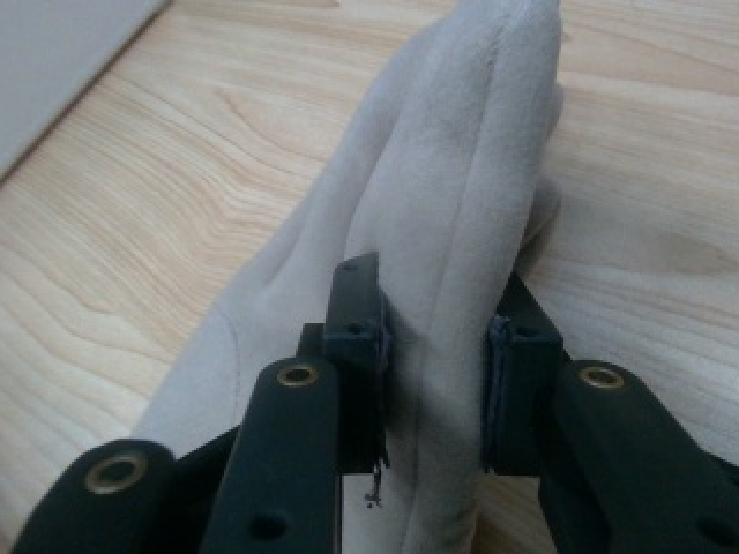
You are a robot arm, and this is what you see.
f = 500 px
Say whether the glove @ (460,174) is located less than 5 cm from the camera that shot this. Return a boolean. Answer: False
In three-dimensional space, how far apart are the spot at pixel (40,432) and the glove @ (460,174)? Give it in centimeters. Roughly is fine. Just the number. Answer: 16
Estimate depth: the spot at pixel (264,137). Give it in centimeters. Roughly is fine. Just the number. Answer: 19
